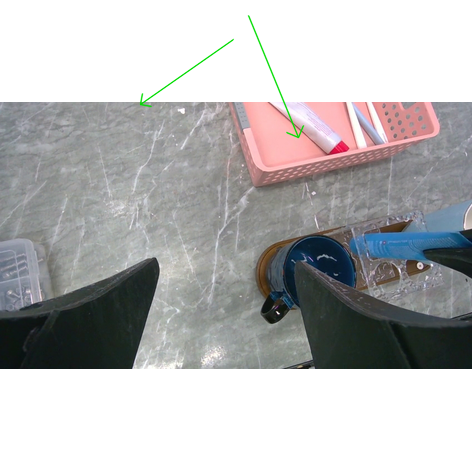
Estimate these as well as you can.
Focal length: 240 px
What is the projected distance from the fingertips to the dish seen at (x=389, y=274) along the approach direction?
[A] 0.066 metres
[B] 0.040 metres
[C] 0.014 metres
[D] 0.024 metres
[A] 0.066 metres

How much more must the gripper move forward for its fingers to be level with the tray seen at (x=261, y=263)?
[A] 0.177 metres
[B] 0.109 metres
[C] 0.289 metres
[B] 0.109 metres

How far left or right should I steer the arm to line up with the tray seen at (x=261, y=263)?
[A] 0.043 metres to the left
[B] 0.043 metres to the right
[B] 0.043 metres to the right

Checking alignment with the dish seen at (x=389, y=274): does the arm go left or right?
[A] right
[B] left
[A] right

